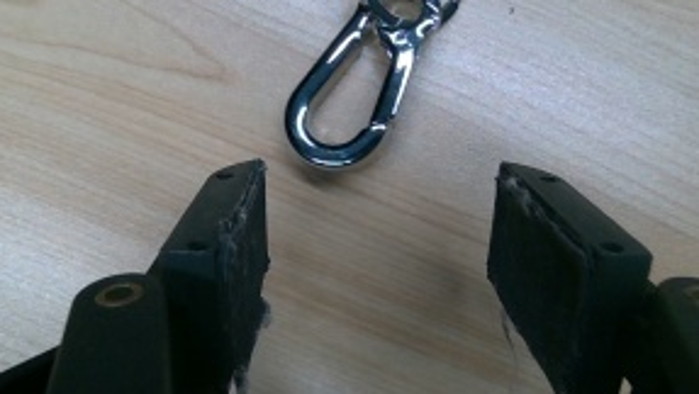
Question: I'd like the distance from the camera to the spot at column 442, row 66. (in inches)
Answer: 4.8 in or so.

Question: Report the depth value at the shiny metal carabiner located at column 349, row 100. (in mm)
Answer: About 122 mm from the camera.

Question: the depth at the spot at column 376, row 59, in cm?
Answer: 12.3 cm or so.

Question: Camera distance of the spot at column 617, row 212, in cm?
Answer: It's roughly 12.2 cm from the lens.

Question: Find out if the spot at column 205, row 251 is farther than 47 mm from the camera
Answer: yes

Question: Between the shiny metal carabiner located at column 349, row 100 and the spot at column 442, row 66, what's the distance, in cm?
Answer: Straight line: 2.3 cm.

